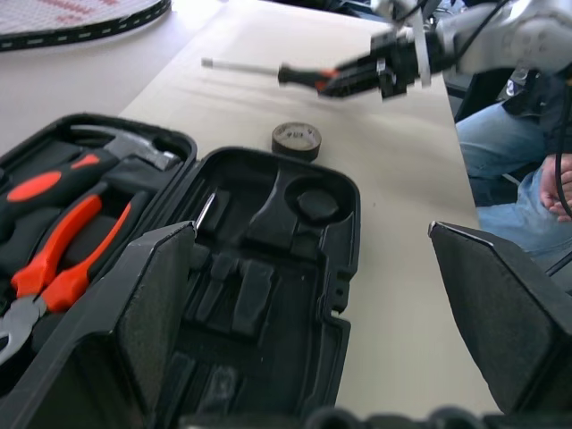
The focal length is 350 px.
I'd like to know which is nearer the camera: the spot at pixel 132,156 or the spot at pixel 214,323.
The spot at pixel 214,323 is nearer.
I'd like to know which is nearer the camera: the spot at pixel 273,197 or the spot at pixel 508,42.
The spot at pixel 273,197 is nearer.
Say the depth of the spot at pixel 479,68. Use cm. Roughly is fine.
That's 36 cm.
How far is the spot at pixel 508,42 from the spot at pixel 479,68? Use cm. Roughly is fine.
Close to 3 cm.
